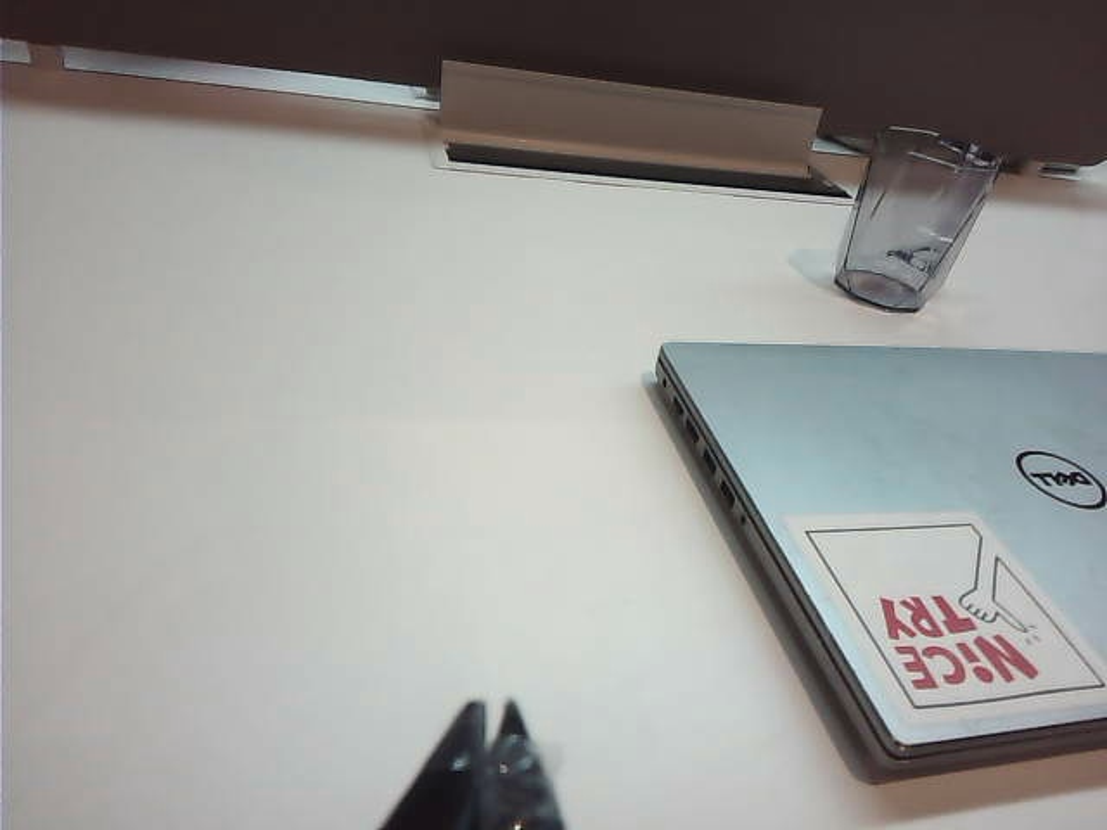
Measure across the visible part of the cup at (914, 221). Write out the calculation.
Real size ≈ 7.2 cm
Endpoints: (857, 202), (965, 238)
Apparent size = √((965 - 857)² + (238 - 202)²) = 114 px
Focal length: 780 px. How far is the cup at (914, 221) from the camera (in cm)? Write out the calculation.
Depth = focal length × real size / apparent size = 780 × 7.2 / 114 = 49.3 cm
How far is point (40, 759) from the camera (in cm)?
21.2
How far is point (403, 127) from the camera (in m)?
0.700
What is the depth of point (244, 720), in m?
0.231
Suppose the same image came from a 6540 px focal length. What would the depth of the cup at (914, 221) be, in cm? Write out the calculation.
Depth = focal length × real size / apparent size = 6540 × 7.2 / 114 = 413.1 cm
